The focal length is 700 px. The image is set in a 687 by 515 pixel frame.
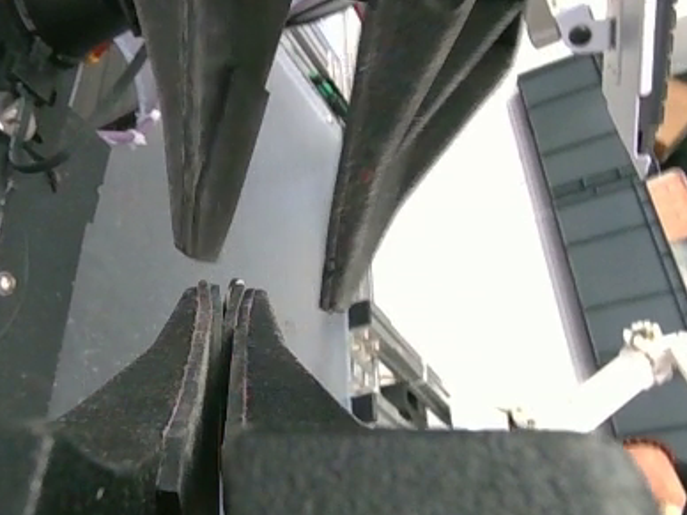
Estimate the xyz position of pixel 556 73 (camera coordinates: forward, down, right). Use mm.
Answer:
(2769, -719, 823)

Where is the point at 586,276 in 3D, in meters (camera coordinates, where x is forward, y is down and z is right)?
(2.325, 0.059, 0.770)

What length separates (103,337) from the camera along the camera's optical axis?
0.401 m

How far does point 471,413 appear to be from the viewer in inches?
38.76

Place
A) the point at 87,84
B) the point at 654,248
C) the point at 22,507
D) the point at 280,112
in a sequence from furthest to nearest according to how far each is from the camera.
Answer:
the point at 654,248, the point at 280,112, the point at 87,84, the point at 22,507

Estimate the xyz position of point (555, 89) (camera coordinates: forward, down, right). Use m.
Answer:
(2.740, -0.649, 0.807)

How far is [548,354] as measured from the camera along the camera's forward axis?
223.8 cm

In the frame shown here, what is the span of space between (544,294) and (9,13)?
7.141 ft

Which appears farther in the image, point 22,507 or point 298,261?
point 298,261

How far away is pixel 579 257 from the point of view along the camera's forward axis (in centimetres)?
236.7

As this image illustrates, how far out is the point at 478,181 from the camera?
2692 mm

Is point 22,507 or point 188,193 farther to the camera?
point 188,193

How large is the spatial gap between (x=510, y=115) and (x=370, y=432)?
2873mm

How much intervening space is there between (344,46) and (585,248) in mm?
1533

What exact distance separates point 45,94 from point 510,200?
7.667 feet

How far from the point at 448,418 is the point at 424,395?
8.9cm

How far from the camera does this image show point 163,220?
0.491m

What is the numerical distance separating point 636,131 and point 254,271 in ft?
1.135

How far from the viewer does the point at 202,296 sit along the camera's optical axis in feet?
0.429

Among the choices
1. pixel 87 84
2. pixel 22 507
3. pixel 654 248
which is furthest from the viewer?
pixel 654 248

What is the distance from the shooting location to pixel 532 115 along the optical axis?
2.724 metres

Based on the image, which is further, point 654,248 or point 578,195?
point 578,195

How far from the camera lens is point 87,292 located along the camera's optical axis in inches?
15.66
